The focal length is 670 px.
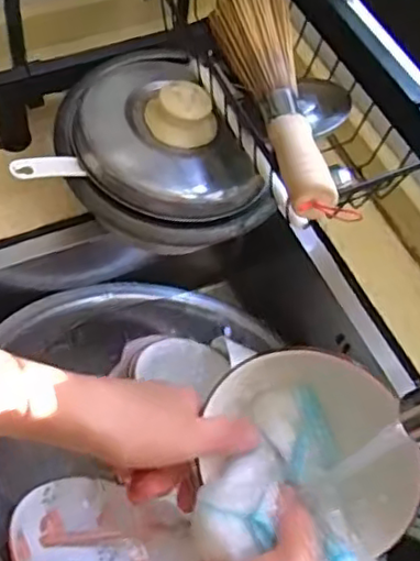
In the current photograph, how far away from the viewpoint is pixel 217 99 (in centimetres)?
52.1

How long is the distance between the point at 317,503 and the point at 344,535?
0.022 m

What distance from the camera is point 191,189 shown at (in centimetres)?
51.4

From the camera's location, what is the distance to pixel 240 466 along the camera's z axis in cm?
42.1

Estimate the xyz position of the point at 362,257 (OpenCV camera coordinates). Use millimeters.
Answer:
(139, -23, 639)

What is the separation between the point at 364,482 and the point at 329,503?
0.079 ft

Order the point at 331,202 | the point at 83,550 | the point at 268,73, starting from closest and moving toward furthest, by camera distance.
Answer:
1. the point at 331,202
2. the point at 268,73
3. the point at 83,550

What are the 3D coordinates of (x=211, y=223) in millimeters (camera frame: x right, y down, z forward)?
(1, -46, 527)

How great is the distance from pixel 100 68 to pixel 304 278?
1.208 feet

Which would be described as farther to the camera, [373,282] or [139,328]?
[139,328]

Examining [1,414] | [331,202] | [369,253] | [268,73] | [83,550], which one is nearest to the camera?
[1,414]

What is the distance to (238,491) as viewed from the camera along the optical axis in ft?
1.366

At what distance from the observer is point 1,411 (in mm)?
358

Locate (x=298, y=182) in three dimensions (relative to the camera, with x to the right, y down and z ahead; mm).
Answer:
(52, -59, 400)

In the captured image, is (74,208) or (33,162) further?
(74,208)

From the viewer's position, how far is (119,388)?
39.2cm

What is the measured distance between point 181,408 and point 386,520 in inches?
5.08

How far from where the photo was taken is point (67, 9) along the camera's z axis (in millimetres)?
671

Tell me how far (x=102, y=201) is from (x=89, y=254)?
0.576ft

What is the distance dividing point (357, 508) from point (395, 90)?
0.906 feet

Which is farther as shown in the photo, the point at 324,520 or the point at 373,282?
the point at 373,282

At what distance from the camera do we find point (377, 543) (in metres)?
0.410

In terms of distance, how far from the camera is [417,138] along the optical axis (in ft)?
1.544
